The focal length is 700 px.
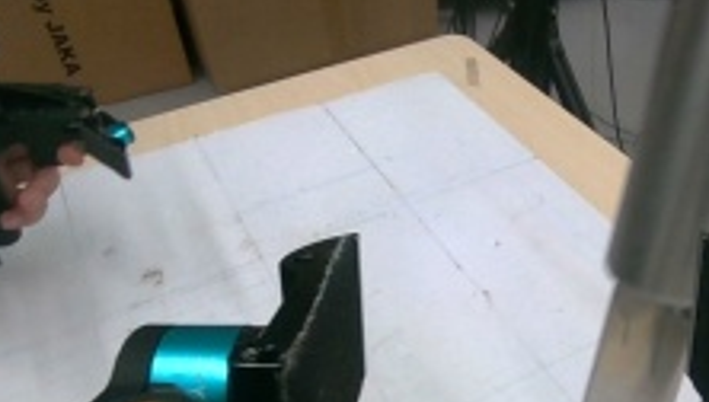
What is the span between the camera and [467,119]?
2.247 feet

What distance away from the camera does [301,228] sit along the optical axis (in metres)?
0.58

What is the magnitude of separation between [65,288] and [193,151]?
0.621 feet

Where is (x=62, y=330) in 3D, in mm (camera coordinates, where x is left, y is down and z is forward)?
(205, 93, 521)

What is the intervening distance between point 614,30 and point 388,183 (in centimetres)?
195.5

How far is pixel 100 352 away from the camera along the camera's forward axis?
498 mm

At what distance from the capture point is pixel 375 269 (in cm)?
52.9

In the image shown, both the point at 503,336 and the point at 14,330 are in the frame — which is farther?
the point at 14,330

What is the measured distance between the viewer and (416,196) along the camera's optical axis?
59.5 centimetres

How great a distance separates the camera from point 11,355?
507mm

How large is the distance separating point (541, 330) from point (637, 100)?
167.7 centimetres

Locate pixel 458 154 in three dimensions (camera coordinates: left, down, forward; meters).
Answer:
(-0.096, -0.042, 0.637)

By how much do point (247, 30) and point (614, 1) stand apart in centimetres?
130.6

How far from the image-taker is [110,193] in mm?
653

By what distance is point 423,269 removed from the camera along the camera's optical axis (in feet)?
1.71

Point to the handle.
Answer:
[649, 247]

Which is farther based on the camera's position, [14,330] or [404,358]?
[14,330]

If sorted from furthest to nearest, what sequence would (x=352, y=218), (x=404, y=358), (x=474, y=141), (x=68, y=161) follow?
1. (x=474, y=141)
2. (x=352, y=218)
3. (x=68, y=161)
4. (x=404, y=358)
